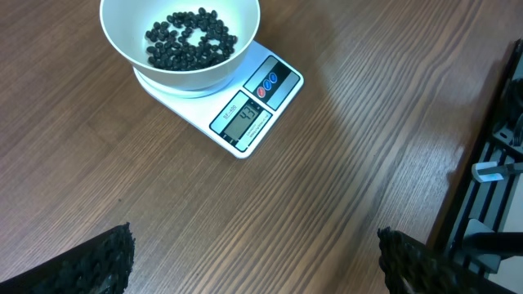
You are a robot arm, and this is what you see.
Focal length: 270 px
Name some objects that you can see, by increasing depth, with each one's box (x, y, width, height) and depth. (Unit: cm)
1. white bowl: [100, 0, 160, 90]; 29.9 cm
2. white kitchen scale: [134, 42, 170, 116]; 34.0 cm

